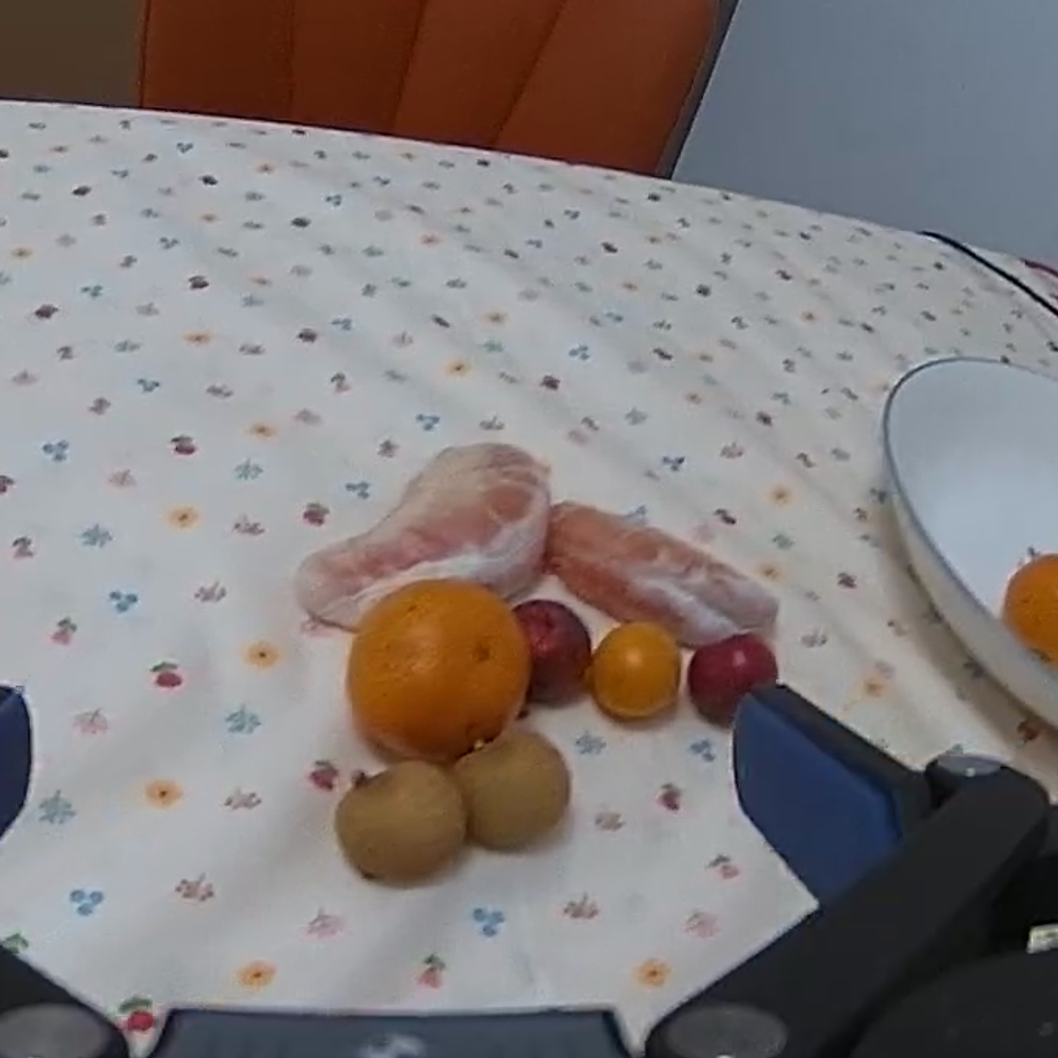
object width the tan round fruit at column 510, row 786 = 2.5 centimetres
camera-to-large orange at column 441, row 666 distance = 25.4 centimetres
